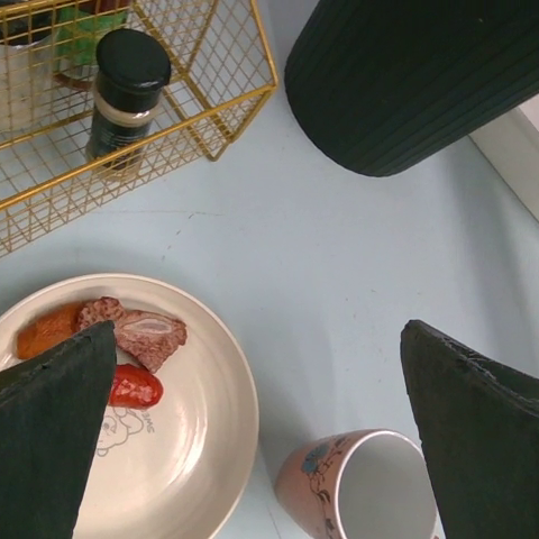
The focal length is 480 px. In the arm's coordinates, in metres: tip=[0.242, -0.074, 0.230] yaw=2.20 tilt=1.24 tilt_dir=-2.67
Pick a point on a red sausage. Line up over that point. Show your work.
Red sausage: at (138, 387)
Spot straight below the gripper: (135, 390)
Gap right in the image ≈ 0.003 m
Gap up in the image ≈ 0.002 m
Image right, in the arm's axes = (cos(yaw), sin(yaw)) = (cos(2.20), sin(2.20)) = (-0.589, 0.808)
Image up, in the arm's axes = (-sin(yaw), cos(yaw)) = (-0.808, -0.589)
Move = gap right * image right + gap up * image up = 0.003 * (-0.589, 0.808) + 0.002 * (-0.808, -0.589) = (-0.003, 0.001) m
Target = tip + move = (0.242, -0.074) + (-0.003, 0.001) = (0.239, -0.073) m
Length of the move = sqrt((-0.003)^2 + 0.001^2) = 0.003 m
Lined up to begin with (within 0.02 m)? 0.003 < 0.02, so yes
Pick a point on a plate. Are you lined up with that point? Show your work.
Plate: at (174, 454)
Spot straight below the gripper: (135, 390)
Gap right in the image ≈ 0.036 m
Gap up in the image ≈ -0.041 m
Image right, in the arm's axes = (cos(yaw), sin(yaw)) = (cos(2.20), sin(2.20)) = (-0.589, 0.808)
Image up, in the arm's axes = (-sin(yaw), cos(yaw)) = (-0.808, -0.589)
Move = gap right * image right + gap up * image up = 0.036 * (-0.589, 0.808) + (-0.041) * (-0.808, -0.589) = (0.012, 0.053) m
Target = tip + move = (0.242, -0.074) + (0.012, 0.053) = (0.254, -0.021) m
Length of the move = sqrt(0.012^2 + 0.053^2) = 0.054 m
Lined up (within 0.02 m)? 0.054 >= 0.02, so no
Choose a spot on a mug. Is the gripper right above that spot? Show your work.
Mug: at (370, 483)
Spot straight below the gripper: (135, 390)
Gap right in the image ≈ 0.170 m
Gap up in the image ≈ -0.062 m
Image right, in the arm's axes = (cos(yaw), sin(yaw)) = (cos(2.20), sin(2.20)) = (-0.589, 0.808)
Image up, in the arm's axes = (-sin(yaw), cos(yaw)) = (-0.808, -0.589)
Move = gap right * image right + gap up * image up = 0.170 * (-0.589, 0.808) + (-0.062) * (-0.808, -0.589) = (-0.050, 0.174) m
Target = tip + move = (0.242, -0.074) + (-0.050, 0.174) = (0.192, 0.100) m
Length of the move = sqrt((-0.050)^2 + 0.174^2) = 0.181 m
Lined up (within 0.02 m)? 0.181 >= 0.02, so no
